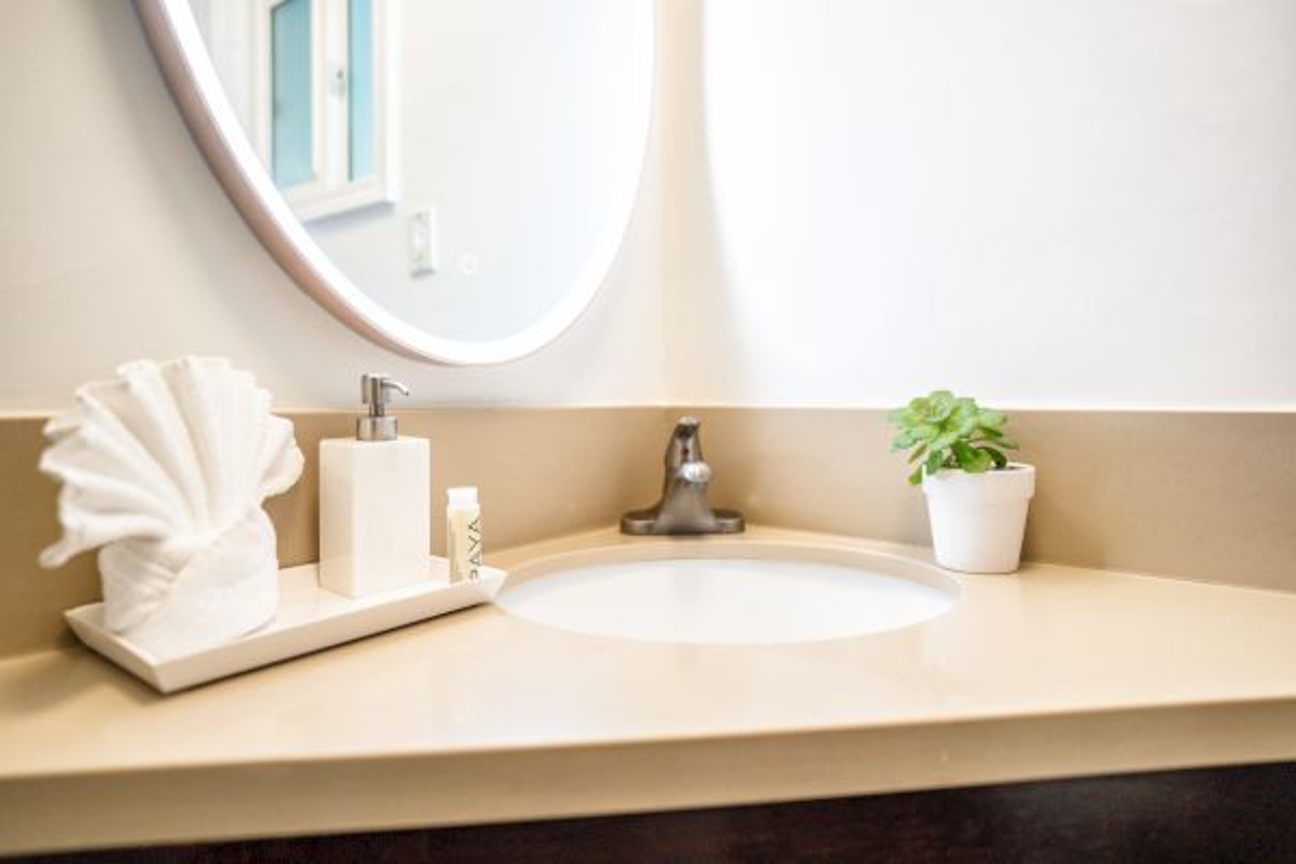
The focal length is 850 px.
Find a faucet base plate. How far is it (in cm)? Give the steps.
Position in the image: (666, 528)
Endpoints: (623, 523), (746, 523)
Apparent span = 746 - 623 = 123 px
Real span ≈ 15.9 cm
Distance = focal length * real span / apparent span = 850 * 15.9 / 123 = 109.9 cm
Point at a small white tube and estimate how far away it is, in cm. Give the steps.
Position in the image: (463, 532)
Endpoints: (461, 487), (463, 579)
Apparent span = sqrt((463 - 461)^2 + (579 - 487)^2) = 92 px
Real span ≈ 8.2 cm
Distance = focal length * real span / apparent span = 850 * 8.2 / 92 = 75.8 cm
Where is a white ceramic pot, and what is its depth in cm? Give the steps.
Position in the image: (979, 517)
Endpoints: (942, 564), (1018, 463)
Apparent span = sqrt((1018 - 942)^2 + (564 - 463)^2) = 126 px
Real span ≈ 13.3 cm
Distance = focal length * real span / apparent span = 850 * 13.3 / 126 = 89.7 cm
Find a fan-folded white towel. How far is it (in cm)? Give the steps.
Position in the image: (173, 500)
Endpoints: (156, 363), (193, 649)
Apparent span = sqrt((193 - 156)^2 + (649 - 363)^2) = 288 px
Real span ≈ 20.1 cm
Distance = focal length * real span / apparent span = 850 * 20.1 / 288 = 59.3 cm
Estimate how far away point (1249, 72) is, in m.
0.817
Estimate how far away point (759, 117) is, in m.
1.170
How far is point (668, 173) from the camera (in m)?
1.282
